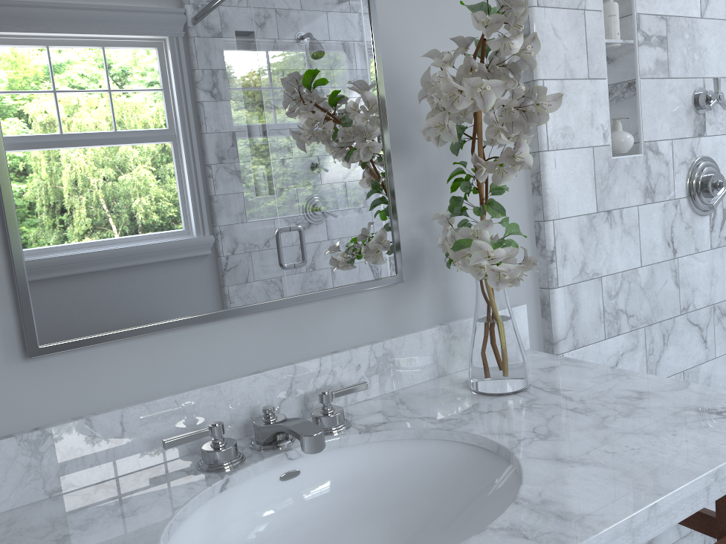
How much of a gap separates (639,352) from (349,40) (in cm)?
323

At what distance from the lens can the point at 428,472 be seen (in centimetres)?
112

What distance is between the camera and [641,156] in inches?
166

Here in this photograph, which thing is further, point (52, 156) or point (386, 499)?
point (386, 499)

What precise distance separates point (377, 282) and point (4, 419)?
68 centimetres

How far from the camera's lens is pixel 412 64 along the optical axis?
136 centimetres

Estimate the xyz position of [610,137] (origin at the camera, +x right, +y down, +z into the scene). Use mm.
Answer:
(1634, -888, 4342)

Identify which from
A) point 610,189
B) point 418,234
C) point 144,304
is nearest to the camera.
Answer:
point 144,304

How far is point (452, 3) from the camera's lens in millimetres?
1408

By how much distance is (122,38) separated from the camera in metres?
1.04

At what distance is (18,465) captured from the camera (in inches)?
39.2

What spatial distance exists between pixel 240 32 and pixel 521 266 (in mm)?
627

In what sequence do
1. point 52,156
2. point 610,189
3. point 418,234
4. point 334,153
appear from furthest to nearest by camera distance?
point 610,189
point 418,234
point 334,153
point 52,156

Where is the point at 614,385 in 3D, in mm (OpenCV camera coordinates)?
(476, 216, 1249)

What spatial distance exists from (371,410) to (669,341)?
313 centimetres

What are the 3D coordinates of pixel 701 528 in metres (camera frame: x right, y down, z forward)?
(0.57, 0.43, 1.10)

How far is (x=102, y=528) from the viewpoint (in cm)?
91

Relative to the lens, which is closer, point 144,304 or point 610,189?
point 144,304

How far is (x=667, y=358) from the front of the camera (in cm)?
381

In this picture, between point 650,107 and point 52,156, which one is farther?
point 650,107

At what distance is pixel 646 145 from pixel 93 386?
402 cm

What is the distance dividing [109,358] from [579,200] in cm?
379

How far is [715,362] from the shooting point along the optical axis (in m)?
3.73
